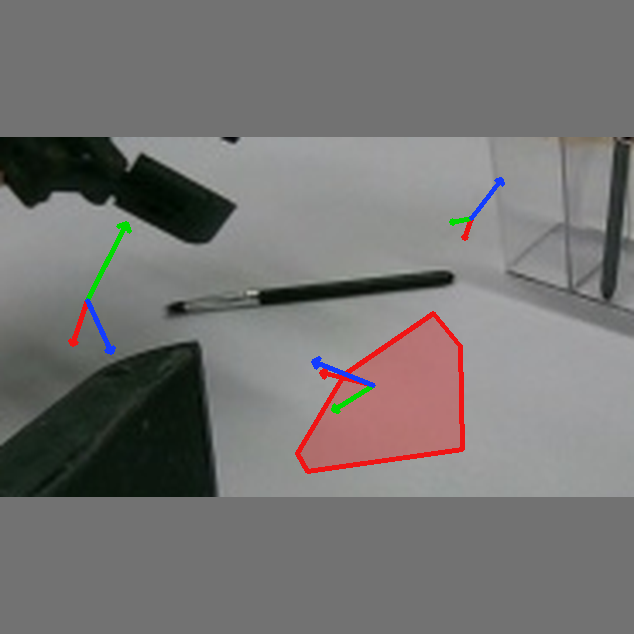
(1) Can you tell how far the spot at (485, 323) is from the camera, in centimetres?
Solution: 34
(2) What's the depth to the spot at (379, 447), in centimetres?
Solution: 30
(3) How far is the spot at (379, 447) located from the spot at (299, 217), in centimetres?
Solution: 22
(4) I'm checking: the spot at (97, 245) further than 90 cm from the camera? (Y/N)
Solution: N
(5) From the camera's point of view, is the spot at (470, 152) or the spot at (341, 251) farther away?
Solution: spot at (470, 152)
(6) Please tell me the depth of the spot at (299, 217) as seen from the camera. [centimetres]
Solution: 48
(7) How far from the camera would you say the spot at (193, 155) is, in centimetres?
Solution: 60
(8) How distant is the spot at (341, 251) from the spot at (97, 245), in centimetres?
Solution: 17
